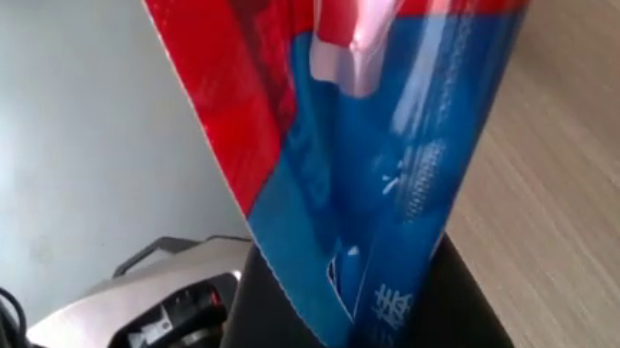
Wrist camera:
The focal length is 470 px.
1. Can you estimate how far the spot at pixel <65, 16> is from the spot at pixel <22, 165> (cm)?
59.9 centimetres
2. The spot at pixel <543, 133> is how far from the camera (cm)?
36.8 centimetres
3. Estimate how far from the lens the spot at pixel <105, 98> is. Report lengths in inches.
57.6 inches
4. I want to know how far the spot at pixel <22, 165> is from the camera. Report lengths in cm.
142.5 centimetres
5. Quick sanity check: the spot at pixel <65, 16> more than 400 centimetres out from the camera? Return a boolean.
false
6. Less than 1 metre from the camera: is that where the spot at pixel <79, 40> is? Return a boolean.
false
